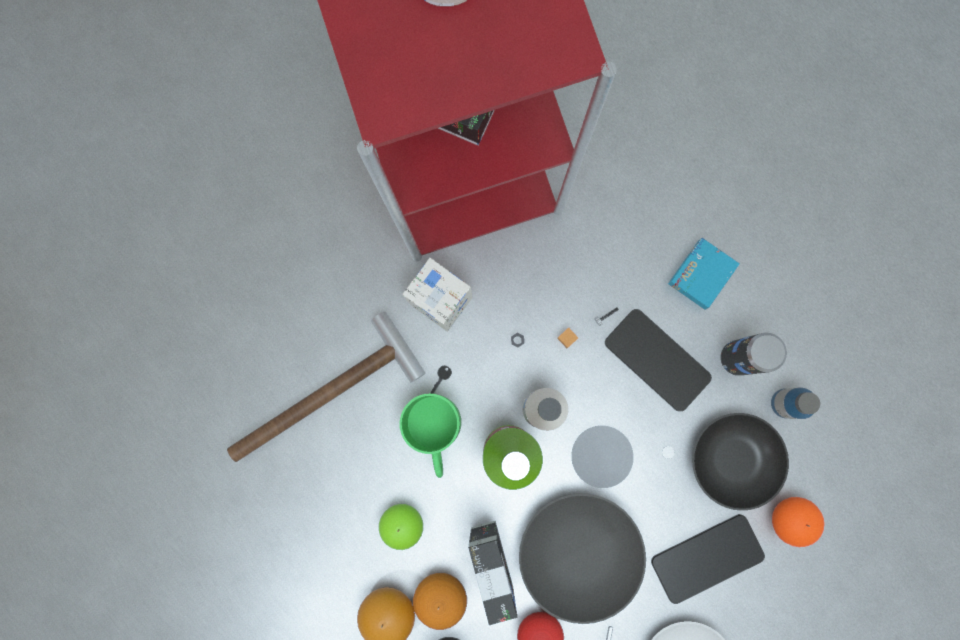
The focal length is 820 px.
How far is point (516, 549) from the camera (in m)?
1.194
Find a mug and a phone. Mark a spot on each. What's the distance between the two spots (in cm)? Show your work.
Mug: at (430, 426), depth: about 121.0 cm
Phone: at (707, 559), depth: about 118.2 cm
Offset across the image: about 44.4 cm
Depth offset = 121.0 - 118.2 = 2.8 cm
Distance = sqrt(offset across the image^2 + depth offset^2) = sqrt(44.4^2 + 2.8^2) = 44.5 cm
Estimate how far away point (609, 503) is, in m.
1.159
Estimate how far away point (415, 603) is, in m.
1.136
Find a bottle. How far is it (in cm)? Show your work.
Location: (545, 409)
Edge pixels: (530, 393), (561, 424)
Size in the image = sqrt((561 - 530)^2 + (424 - 393)^2) = 44 px
Physical size: about 5.8 cm
Depth = focal length * physical size / size in the image = 820 * 5.8 / 44 = 108.1 cm
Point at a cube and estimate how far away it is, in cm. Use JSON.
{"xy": [567, 338], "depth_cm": 120.4}
